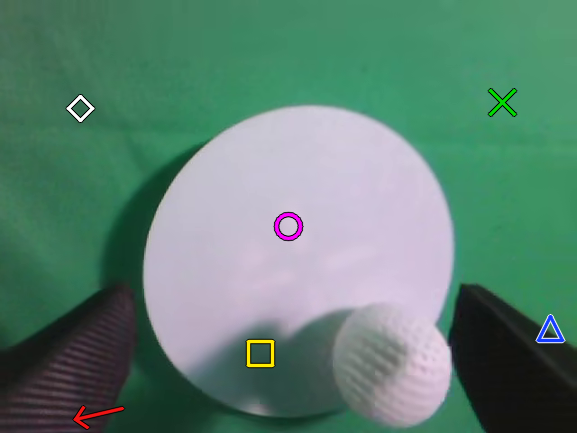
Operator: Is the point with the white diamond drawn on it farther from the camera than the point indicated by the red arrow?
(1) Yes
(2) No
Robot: (1) Yes
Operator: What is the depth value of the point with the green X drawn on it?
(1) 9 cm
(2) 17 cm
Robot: (2) 17 cm
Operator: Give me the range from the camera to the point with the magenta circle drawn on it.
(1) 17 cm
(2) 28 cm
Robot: (1) 17 cm
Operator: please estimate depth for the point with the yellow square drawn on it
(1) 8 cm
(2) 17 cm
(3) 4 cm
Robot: (2) 17 cm
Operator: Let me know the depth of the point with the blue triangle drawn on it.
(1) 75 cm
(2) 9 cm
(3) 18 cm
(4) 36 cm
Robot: (3) 18 cm
